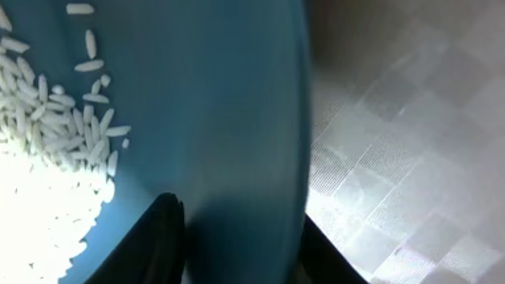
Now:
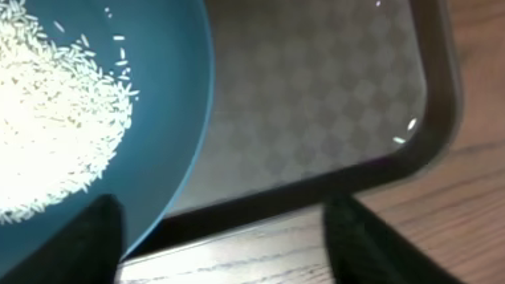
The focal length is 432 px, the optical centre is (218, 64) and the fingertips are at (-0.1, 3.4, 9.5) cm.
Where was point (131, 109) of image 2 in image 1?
[114, 164]
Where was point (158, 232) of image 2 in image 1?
out of view
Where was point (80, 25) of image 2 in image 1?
out of view
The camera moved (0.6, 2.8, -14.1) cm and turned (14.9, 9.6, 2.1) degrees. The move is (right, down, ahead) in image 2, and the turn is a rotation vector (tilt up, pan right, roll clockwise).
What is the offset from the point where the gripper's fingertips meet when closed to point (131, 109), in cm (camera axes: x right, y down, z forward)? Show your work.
In image 1: (114, 164)
Lens distortion: small
Without the rotation = (114, 164) rotated by (-14.9, -9.6, -2.1) degrees = (24, 310)
Shift in y = 310 - 109 = 201 px
Pixels from centre = 310 - 64 = 246 px
Depth = (focal length × move down - pixels from centre × move ahead) / shift = (432 × 2.8 - 246 × (-14.1)) / 201 = (1209.6 - (-3468.6)) / 201 = 4678.2 / 201 = 23.3 cm
Right of the camera = (x - centre x) × depth / focal length = (131 - 218) × 23.3 / 432 = -4.7 cm
Down from the camera = (y - centre y) × depth / focal length = (109 - 64) × 23.3 / 432 = 2.4 cm
From the fingertips = (right, down, depth) - fingertips = (-4.7, 2.4, 23.3) - (-0.1, 3.4, 9.5) = (-4.6, -1.0, 13.8) cm
Between the fingers? no
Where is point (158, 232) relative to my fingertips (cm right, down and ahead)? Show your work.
In image 1: out of view, so can't triangulate
Depth by eye ≈ 23.2 cm
Right of the camera = (x - centre x) × depth / focal length = (158 - 218) × 23.2 / 432 = -3.2 cm
Down from the camera = (y - centre y) × depth / focal length = (232 - 64) × 23.2 / 432 = 9.0 cm
From the fingertips = (right, down, depth) - fingertips = (-3.2, 9.0, 23.2) - (-0.1, 3.4, 9.5) = (-3.1, 5.6, 13.7) cm
Between the fingers? no
